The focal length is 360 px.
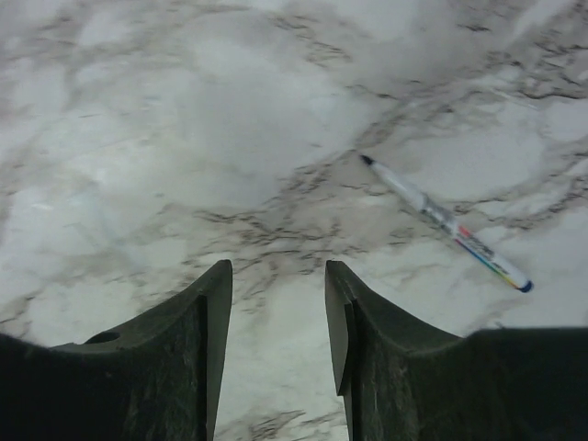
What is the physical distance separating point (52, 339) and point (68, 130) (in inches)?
4.87

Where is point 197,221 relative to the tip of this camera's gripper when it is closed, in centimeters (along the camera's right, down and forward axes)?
(-4.6, -1.8, 4.6)

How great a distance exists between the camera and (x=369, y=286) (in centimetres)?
21.7

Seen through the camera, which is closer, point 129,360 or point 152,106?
point 129,360

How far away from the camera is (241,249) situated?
203 mm

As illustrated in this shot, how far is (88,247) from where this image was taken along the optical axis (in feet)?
0.64

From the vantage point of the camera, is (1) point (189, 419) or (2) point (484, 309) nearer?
(1) point (189, 419)

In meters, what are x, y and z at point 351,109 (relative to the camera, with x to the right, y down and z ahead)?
(0.028, -0.057, 0.184)

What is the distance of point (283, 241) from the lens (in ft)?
0.67

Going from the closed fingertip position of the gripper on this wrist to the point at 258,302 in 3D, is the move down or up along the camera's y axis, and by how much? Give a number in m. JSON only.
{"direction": "down", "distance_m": 0.029}

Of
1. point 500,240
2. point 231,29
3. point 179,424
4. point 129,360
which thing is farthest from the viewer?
point 500,240

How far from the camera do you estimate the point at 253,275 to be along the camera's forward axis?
0.21 m

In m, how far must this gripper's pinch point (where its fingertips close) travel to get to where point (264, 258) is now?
0.06

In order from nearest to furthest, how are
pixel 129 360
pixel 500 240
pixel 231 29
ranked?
pixel 129 360, pixel 231 29, pixel 500 240

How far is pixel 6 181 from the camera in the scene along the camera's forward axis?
7.09 inches

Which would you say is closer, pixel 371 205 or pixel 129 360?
pixel 129 360

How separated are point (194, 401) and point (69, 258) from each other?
15.0 cm

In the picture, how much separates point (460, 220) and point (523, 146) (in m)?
0.05

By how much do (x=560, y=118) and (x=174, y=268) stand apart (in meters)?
0.23

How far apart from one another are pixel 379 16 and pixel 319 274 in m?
0.14

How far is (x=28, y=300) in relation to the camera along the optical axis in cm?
20.2

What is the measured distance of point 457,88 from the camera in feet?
0.61

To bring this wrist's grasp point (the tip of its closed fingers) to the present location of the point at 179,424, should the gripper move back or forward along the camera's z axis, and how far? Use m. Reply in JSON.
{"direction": "back", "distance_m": 0.073}

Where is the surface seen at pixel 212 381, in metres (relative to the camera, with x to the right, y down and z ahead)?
(-0.024, 0.047, 0.106)

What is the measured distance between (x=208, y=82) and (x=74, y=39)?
0.06 meters

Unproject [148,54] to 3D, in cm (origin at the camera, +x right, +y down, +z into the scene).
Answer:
(-6.9, -7.8, 16.8)

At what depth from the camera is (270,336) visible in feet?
0.73
